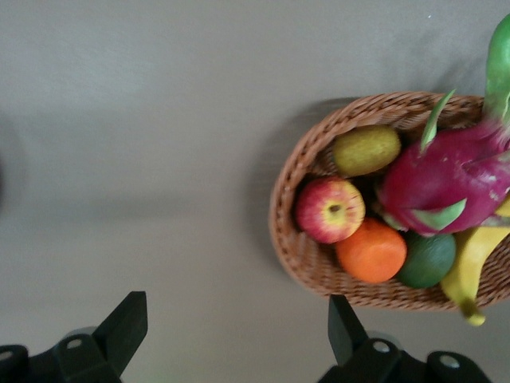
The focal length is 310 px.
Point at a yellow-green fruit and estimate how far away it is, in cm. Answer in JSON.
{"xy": [367, 148], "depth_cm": 29.7}
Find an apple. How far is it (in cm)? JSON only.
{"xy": [330, 205], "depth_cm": 31.4}
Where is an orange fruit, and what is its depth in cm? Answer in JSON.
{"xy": [370, 255], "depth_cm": 32.5}
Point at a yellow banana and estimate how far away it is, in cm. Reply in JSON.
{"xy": [476, 242], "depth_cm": 34.7}
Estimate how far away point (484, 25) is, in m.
0.33
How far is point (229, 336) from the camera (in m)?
0.45
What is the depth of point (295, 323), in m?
0.45
